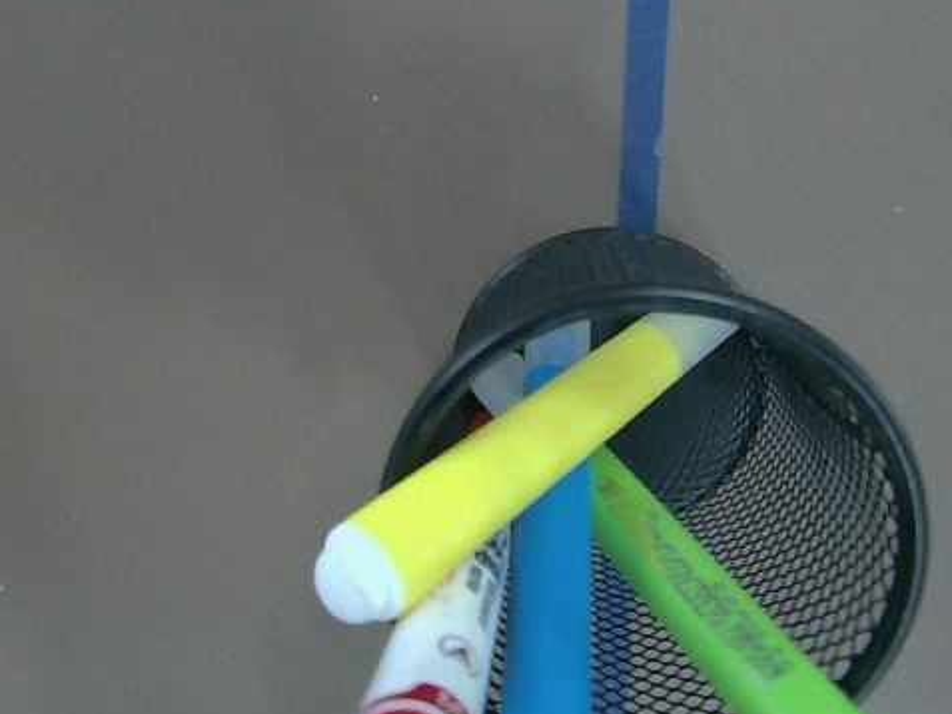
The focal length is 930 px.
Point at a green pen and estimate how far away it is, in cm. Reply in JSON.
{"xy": [791, 707], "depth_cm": 14.4}
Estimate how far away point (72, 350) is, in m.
0.253
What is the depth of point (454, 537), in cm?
13.8
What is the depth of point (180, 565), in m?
0.264
